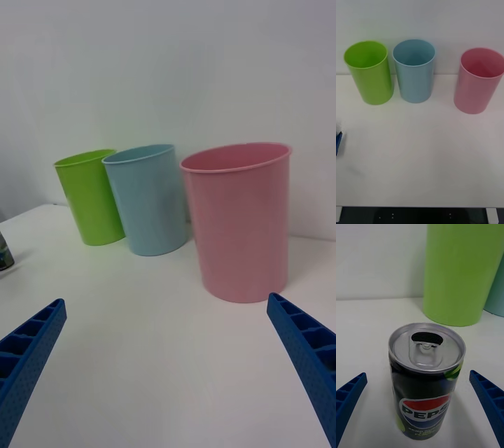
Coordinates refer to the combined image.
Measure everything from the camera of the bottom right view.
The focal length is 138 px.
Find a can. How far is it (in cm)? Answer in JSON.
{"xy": [423, 392], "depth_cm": 8.5}
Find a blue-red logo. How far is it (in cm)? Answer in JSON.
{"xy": [425, 404], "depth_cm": 9.3}
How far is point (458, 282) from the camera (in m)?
0.254
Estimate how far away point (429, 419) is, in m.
0.107
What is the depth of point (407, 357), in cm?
8.4
